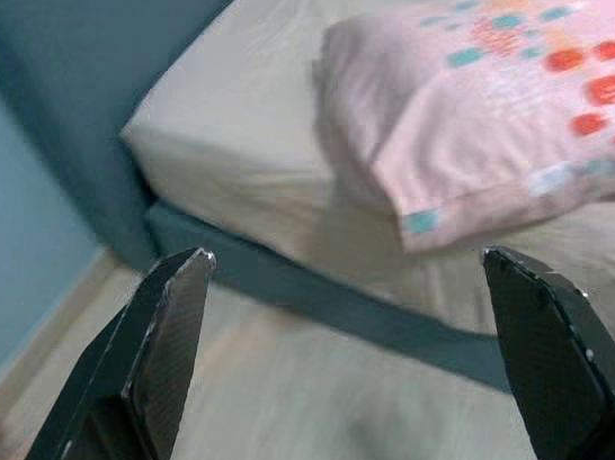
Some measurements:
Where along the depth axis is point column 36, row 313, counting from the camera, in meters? It's roughly 0.801 m from the lens.
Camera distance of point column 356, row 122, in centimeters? Close to 52.7 cm.
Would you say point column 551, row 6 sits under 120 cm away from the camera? yes
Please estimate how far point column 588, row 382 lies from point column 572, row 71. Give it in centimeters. Looks like 46.7 cm.
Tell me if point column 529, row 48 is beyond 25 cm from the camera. yes
